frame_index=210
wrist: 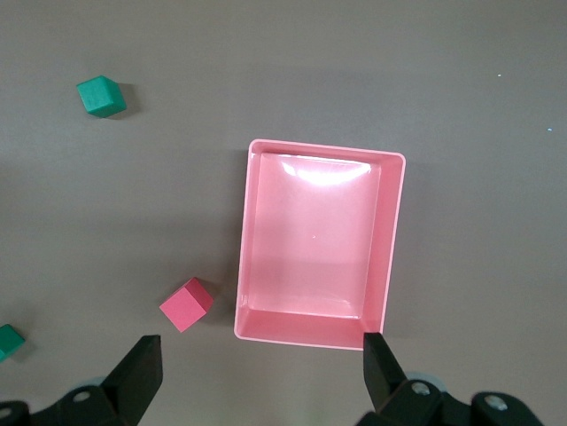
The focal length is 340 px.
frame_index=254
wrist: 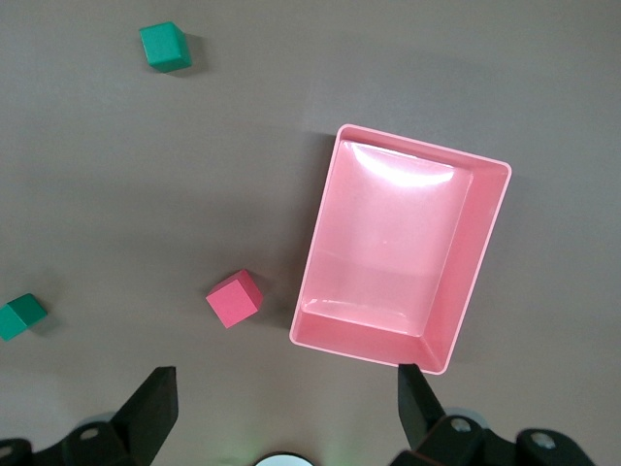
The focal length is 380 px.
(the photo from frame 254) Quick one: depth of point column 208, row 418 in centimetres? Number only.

69.1

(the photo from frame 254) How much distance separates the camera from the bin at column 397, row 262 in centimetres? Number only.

62.3

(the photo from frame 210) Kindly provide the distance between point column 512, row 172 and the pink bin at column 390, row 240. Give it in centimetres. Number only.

27.9

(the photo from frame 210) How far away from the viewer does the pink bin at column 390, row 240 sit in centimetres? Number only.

54.3

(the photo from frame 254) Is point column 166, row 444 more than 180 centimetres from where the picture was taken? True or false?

False

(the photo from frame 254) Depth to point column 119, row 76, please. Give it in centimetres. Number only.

57.6

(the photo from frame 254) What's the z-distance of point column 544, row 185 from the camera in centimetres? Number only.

59.5

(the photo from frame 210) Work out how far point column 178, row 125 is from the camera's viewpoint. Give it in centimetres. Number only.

61.4

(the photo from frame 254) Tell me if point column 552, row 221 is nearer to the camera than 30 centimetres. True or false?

False

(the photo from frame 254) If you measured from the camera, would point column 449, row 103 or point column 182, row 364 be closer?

point column 449, row 103

